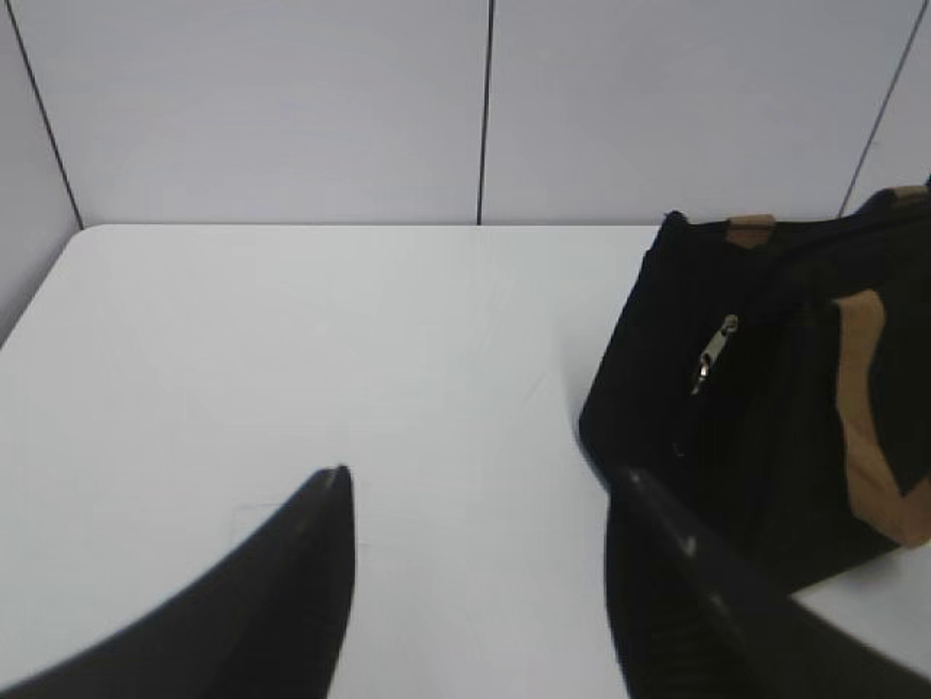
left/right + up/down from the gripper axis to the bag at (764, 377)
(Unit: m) 0.138 meters right, then 0.069 meters down
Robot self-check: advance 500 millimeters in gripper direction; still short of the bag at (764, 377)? no
